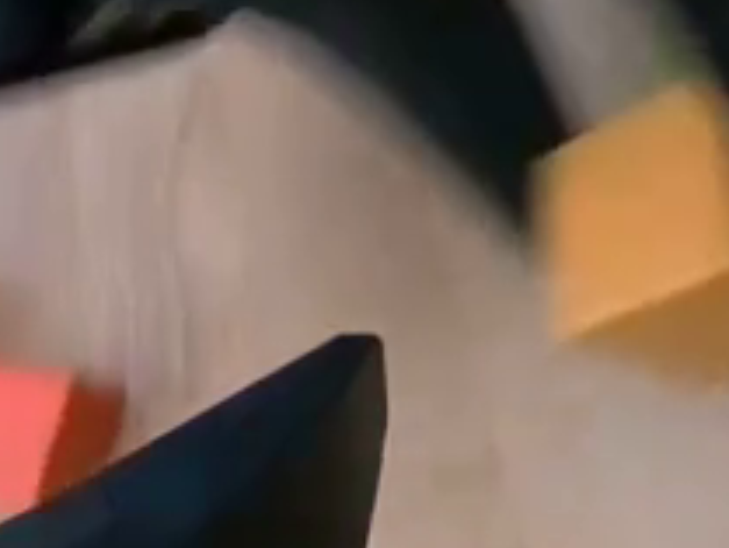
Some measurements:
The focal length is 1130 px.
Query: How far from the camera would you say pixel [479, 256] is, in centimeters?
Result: 22.5
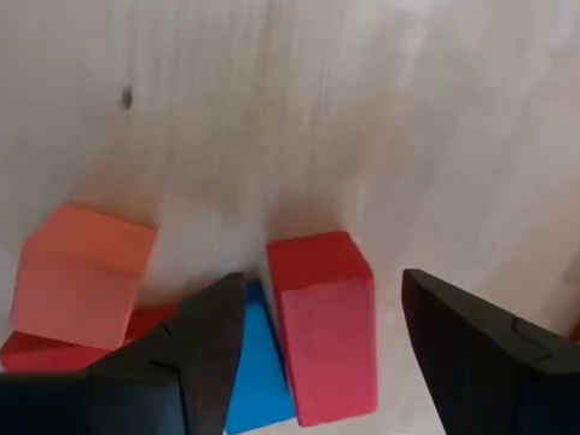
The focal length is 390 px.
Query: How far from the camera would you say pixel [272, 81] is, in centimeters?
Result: 11.6
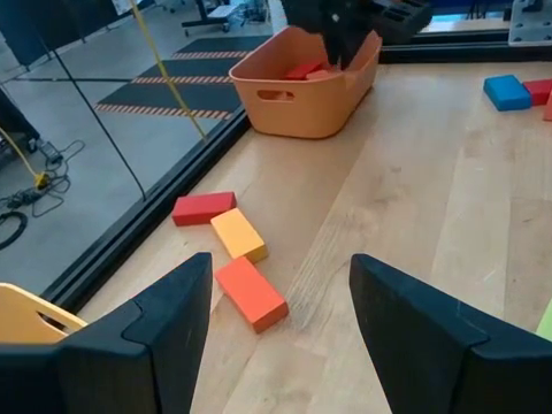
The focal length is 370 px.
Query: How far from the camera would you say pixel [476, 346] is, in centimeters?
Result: 6.0
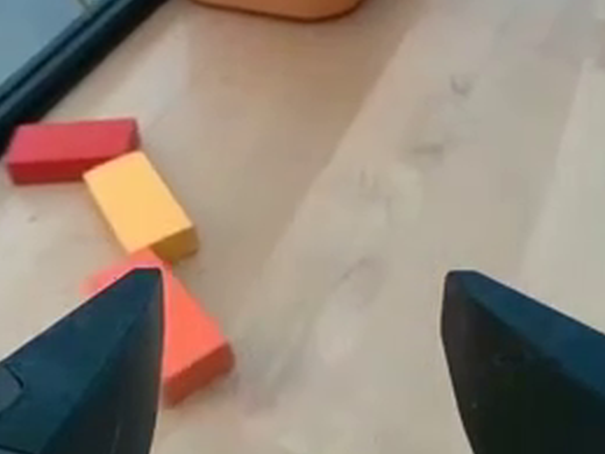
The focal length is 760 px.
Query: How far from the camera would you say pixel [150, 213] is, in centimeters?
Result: 31.4
